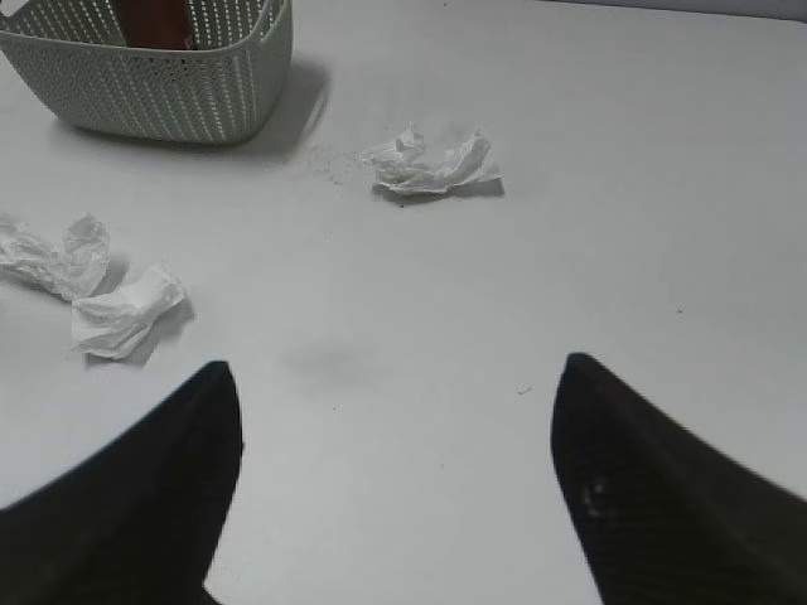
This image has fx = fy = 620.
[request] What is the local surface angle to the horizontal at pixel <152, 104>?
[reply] approximately 79°
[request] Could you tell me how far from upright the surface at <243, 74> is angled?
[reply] approximately 17°
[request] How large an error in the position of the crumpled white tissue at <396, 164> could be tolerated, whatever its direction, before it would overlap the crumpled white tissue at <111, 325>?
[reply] approximately 15.1cm
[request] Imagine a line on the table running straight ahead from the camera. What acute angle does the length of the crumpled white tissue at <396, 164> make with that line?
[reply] approximately 82°
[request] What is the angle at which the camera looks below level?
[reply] approximately 54°
